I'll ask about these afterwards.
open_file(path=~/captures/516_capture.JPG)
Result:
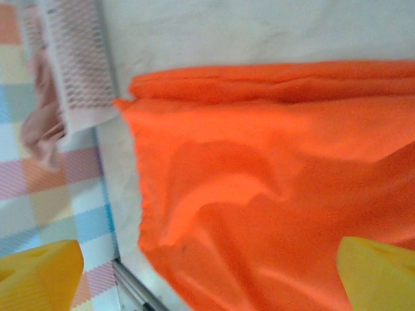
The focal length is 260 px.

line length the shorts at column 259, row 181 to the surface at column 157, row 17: 10.1 inches.
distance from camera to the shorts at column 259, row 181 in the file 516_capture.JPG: 9.2 inches.
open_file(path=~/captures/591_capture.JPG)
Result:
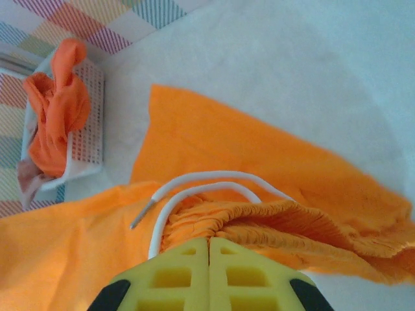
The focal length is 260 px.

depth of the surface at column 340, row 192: 11.9 inches.
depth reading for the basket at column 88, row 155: 22.8 inches.
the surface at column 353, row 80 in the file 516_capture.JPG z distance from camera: 6.3 inches.
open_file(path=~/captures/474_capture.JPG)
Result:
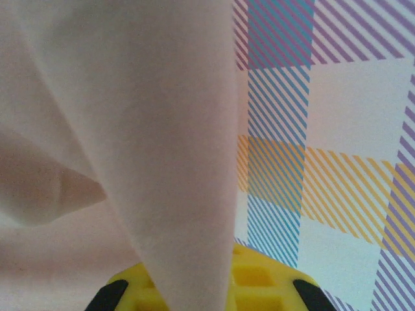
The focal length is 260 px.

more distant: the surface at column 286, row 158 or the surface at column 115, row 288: The surface at column 286, row 158.
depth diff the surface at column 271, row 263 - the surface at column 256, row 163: -11.0 inches.
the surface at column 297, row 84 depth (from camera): 11.0 inches.
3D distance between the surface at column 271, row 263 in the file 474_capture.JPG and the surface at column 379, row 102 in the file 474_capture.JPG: 8.6 inches.
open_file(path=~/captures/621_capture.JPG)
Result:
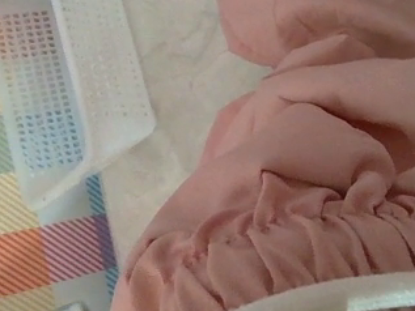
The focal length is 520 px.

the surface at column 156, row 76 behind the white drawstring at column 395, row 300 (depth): 19.8 inches.
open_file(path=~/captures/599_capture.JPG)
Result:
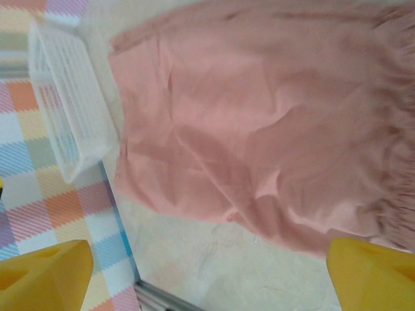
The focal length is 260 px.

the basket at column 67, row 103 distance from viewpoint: 20.5 inches.
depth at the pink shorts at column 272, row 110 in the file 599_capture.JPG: 9.5 inches.
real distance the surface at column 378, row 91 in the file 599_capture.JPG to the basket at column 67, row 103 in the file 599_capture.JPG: 21.0 inches.
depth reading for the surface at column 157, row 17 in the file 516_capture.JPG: 13.2 inches.
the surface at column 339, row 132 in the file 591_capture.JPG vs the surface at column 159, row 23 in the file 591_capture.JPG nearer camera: The surface at column 339, row 132 in the file 591_capture.JPG.
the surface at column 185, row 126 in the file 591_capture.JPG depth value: 18.5 inches.
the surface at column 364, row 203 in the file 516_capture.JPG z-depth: 6.6 inches.
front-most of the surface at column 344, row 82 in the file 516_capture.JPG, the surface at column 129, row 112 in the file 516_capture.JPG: The surface at column 344, row 82 in the file 516_capture.JPG.
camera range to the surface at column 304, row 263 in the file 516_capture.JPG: 8.2 inches.
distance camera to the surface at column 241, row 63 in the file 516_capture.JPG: 9.6 inches.
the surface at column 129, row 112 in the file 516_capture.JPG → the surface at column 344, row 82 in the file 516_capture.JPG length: 10.7 inches.
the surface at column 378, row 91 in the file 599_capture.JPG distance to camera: 7.3 inches.
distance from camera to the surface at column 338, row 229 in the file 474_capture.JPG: 10.9 inches.
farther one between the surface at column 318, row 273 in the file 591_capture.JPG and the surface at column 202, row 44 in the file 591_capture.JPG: The surface at column 202, row 44 in the file 591_capture.JPG.
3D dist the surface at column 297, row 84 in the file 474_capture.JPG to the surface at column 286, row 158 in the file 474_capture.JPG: 3.4 inches.
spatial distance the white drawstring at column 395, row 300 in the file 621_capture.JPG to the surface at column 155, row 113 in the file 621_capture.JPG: 20.7 inches.
